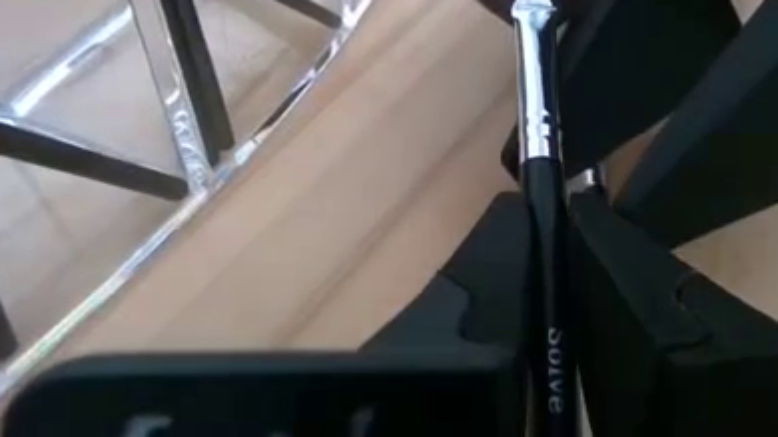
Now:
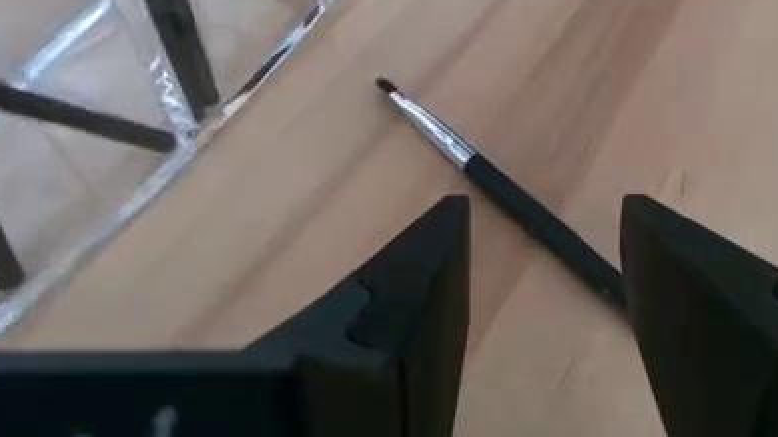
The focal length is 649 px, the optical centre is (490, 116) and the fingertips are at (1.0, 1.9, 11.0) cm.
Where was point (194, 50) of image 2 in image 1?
[209, 88]
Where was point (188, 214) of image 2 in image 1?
[198, 275]
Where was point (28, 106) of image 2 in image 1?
[30, 151]
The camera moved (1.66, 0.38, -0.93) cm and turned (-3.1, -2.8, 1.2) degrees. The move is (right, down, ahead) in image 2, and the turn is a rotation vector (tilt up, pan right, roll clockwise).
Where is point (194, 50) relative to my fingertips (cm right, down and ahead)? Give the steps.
Match in image 1: (209, 88)
Lens distortion: small
Without the rotation = (209, 88) rotated by (3.1, 2.8, -1.2) degrees = (244, 59)
Shift in x = 244 - 194 = 50 px
Pixels from centre = 244 - 490 = -246 px
Depth = (focal length * move right - pixels from centre * move ahead) / shift = (649 * 1.66 - (-246) * (-0.93)) / 50 = (1077.34 - 228.78) / 50 = 848.56 / 50 = 17.0 cm
Right of the camera = (x - centre x) * depth / focal length = (194 - 490) * 17.0 / 649 = -7.8 cm
Down from the camera = (y - centre y) * depth / focal length = (50 - 116) * 17.0 / 649 = -1.7 cm
Offset = (right, down, depth) - fingertips = (-7.8, -1.7, 17.0) - (1.0, 1.9, 11.0) = (-8.8, -3.6, 6.0) cm
Is that point where the fingertips would close? no
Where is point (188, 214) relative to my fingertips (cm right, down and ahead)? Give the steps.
Match in image 1: (198, 275)
Lens distortion: small
Without the rotation = (198, 275) rotated by (3.1, 2.8, -1.2) degrees = (241, 241)
Shift in x = 241 - 188 = 53 px
Pixels from centre = 241 - 490 = -249 px
Depth = (focal length * move right - pixels from centre * move ahead) / shift = (649 * 1.66 - (-249) * (-0.93)) / 53 = (1077.34 - 231.57) / 53 = 845.77 / 53 = 16.0 cm
Right of the camera = (x - centre x) * depth / focal length = (188 - 490) * 16.0 / 649 = -7.4 cm
Down from the camera = (y - centre y) * depth / focal length = (214 - 116) * 16.0 / 649 = 2.4 cm
Offset = (right, down, depth) - fingertips = (-7.4, 2.4, 16.0) - (1.0, 1.9, 11.0) = (-8.4, 0.5, 5.0) cm
Is that point where the fingertips would close? no
